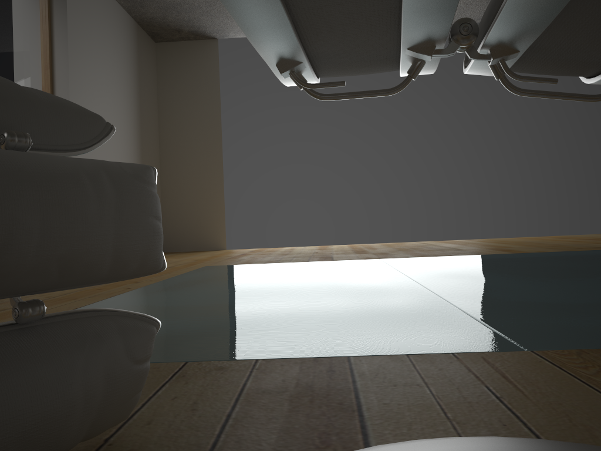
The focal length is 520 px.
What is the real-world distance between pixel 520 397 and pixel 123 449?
466 millimetres

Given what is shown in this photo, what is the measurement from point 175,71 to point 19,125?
5872 mm

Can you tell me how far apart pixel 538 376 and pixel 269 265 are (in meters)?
2.50

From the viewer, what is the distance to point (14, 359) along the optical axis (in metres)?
0.44

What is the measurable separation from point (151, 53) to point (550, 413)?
19.8 ft

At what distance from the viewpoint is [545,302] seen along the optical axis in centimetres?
134

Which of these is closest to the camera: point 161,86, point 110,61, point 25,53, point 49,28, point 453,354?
point 453,354

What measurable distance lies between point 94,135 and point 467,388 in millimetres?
564

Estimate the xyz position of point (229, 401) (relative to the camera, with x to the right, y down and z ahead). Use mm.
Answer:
(-93, 249, 677)

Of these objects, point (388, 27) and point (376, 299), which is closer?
point (388, 27)

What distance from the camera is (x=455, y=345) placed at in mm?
922

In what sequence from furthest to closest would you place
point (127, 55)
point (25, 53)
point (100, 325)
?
point (127, 55) > point (25, 53) > point (100, 325)

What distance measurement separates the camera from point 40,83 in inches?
151

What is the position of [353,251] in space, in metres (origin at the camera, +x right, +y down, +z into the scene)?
(0.44, 0.35, 4.34)

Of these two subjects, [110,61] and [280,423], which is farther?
[110,61]

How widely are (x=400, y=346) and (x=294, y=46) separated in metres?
0.70

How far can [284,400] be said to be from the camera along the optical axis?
0.67 meters

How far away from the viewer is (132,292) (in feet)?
6.53

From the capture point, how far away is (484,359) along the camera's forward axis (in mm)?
826

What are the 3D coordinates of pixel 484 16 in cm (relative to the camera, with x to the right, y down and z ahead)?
(15, -15, 41)

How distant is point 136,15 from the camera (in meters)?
5.30

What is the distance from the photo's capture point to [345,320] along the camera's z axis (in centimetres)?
121

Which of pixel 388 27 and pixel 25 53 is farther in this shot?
pixel 25 53
